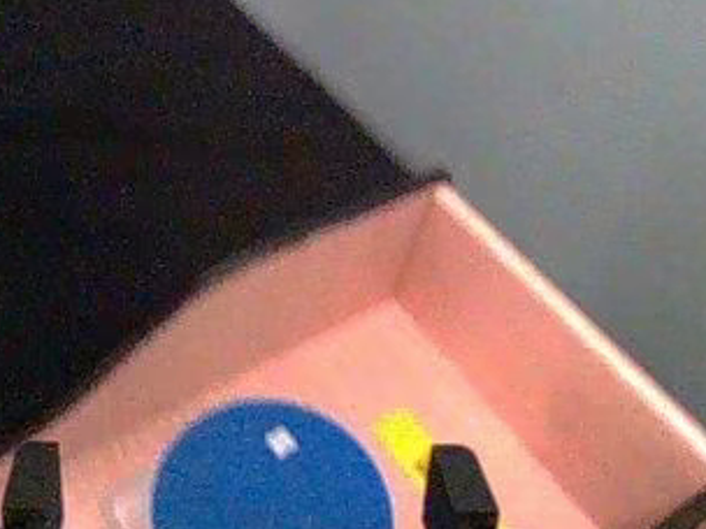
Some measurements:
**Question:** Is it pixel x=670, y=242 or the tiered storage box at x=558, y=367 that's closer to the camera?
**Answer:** Should be the tiered storage box at x=558, y=367.

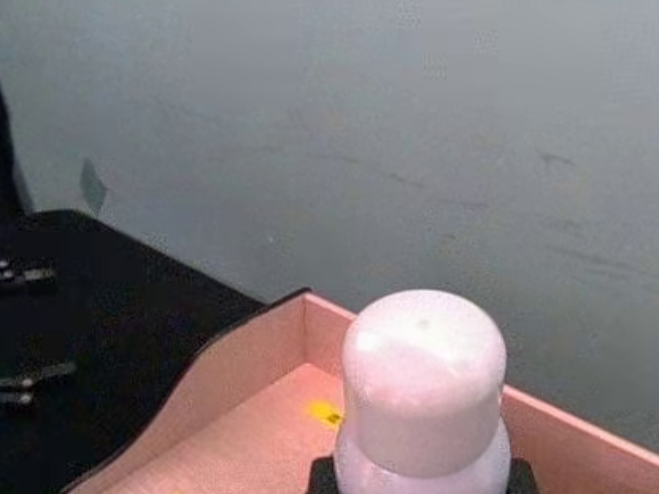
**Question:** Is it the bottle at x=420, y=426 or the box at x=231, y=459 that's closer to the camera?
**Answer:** Should be the bottle.

